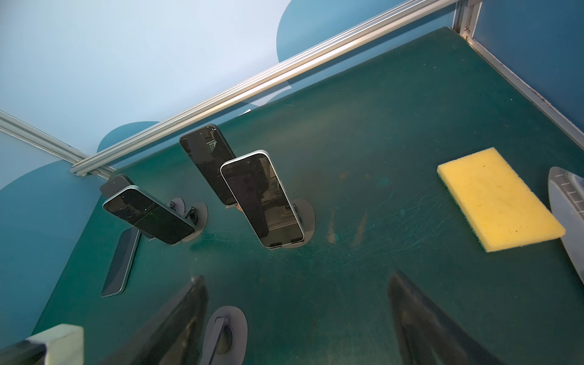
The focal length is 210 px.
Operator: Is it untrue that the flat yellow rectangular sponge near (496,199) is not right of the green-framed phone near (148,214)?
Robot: yes
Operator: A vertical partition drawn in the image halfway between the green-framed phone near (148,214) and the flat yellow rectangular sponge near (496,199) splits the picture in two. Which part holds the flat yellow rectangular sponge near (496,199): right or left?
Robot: right
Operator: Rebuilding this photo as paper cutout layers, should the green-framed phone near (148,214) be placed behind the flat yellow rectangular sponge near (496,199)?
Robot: yes
